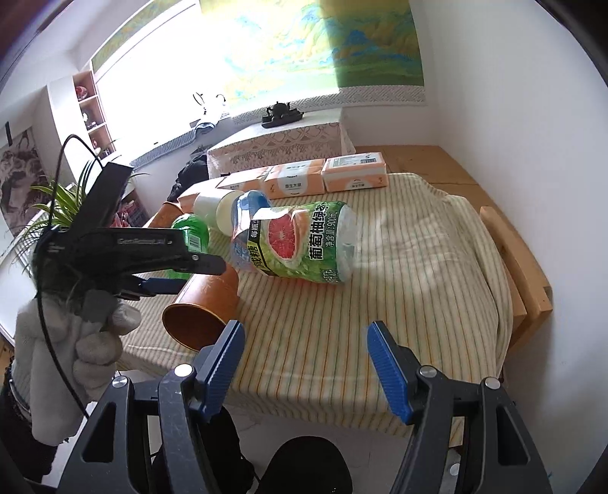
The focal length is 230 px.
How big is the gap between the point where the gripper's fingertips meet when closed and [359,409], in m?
0.104

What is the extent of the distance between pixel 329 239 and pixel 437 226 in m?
0.186

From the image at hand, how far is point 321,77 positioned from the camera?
1.273 m

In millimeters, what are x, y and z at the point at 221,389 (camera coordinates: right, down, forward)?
(-33, 50, 79)

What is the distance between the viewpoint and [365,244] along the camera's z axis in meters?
0.299

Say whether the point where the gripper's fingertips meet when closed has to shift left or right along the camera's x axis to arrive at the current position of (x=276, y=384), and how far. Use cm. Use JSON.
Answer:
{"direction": "left", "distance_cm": 2.7}

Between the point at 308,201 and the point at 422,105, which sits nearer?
the point at 308,201

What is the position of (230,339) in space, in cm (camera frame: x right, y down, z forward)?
(-3.4, 3.5, 10.0)

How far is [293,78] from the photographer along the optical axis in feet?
4.273

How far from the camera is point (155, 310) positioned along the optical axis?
0.943 ft

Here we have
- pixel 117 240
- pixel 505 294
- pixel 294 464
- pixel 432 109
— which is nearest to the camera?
pixel 117 240

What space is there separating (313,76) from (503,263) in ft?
5.574

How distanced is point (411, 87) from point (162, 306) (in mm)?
1850

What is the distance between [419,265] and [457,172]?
1.245 metres

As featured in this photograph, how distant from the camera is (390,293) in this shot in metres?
0.230

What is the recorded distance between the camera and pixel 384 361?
92 millimetres

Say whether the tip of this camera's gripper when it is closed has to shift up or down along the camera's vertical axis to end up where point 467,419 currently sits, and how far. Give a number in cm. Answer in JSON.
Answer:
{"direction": "down", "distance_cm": 2.3}

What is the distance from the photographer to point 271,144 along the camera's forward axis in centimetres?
103.7

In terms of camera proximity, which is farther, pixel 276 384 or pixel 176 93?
pixel 176 93

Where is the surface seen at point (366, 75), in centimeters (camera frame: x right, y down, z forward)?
(42.2, -130.8, 120.0)

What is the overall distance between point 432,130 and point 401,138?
262mm

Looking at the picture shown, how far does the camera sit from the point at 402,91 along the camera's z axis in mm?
1221

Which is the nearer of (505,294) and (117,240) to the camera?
(117,240)

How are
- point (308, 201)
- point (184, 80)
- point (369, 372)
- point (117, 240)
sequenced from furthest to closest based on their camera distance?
1. point (184, 80)
2. point (308, 201)
3. point (369, 372)
4. point (117, 240)

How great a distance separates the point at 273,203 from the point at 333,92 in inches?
57.13

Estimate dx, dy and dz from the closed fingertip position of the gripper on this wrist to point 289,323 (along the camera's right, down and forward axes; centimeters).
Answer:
(-1.7, 2.5, 10.7)

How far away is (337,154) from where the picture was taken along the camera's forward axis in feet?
3.323
